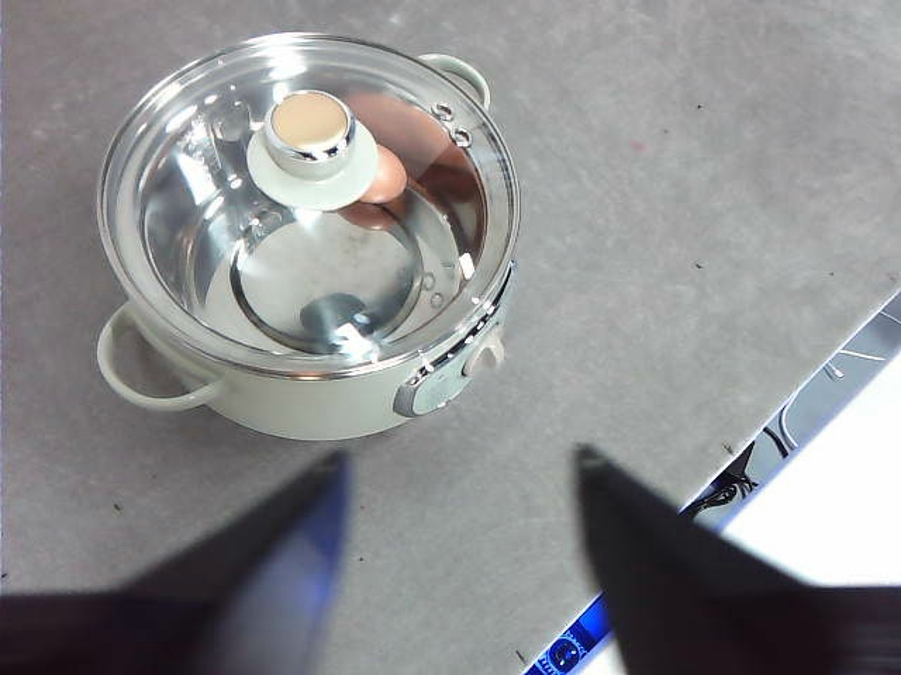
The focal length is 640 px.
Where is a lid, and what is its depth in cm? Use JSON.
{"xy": [307, 207], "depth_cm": 33.7}
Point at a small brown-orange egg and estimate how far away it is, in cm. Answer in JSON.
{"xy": [389, 182], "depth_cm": 41.8}
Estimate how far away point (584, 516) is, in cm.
12.4
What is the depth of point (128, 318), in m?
0.355
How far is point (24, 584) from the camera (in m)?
0.398
